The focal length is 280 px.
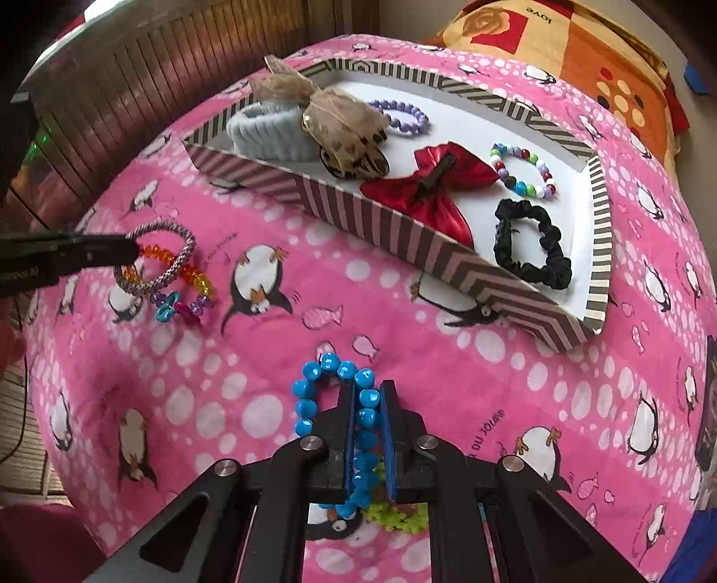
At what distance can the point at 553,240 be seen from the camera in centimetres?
15.0

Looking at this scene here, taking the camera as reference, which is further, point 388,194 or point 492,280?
point 388,194

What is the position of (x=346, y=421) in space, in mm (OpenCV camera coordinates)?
(-4, 41, 81)

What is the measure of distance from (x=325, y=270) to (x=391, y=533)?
14.6 cm

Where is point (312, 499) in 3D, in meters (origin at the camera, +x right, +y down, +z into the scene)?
(-0.012, 0.053, 0.056)

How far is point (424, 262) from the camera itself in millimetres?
146

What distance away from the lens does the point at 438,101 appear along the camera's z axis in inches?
9.92

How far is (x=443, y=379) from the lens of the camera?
12.8 centimetres

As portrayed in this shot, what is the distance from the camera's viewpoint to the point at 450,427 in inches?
4.62

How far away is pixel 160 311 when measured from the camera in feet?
0.466

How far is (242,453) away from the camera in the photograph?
113 mm

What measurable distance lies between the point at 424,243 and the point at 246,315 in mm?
103

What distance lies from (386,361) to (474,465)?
7.6 centimetres

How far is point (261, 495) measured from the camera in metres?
0.047

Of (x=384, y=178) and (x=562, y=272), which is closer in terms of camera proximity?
(x=562, y=272)

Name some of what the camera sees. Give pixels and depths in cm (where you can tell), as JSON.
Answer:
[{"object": "black scrunchie", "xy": [534, 247], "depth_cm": 15.9}, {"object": "striped open box", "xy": [381, 224], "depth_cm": 13.9}, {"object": "grey scrunchie", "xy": [268, 134], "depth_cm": 17.0}, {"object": "pink penguin blanket", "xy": [448, 358], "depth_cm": 13.3}, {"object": "red bow", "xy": [430, 188], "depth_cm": 16.1}, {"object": "blue bead bracelet", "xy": [308, 395]}]

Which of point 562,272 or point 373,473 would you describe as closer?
point 373,473

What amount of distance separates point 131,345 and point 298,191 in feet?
0.504
